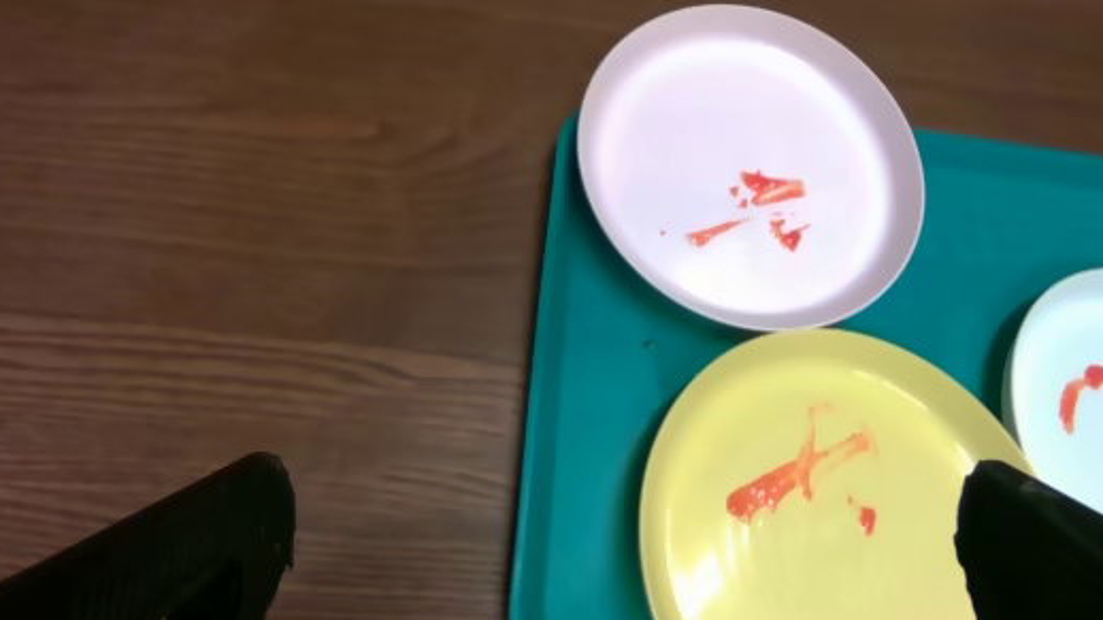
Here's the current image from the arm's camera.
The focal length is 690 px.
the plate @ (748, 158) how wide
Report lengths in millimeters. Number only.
184
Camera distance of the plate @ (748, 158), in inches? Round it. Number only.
15
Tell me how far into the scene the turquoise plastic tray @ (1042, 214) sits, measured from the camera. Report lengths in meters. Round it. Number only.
0.41
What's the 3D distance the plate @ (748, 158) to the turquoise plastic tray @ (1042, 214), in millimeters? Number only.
189
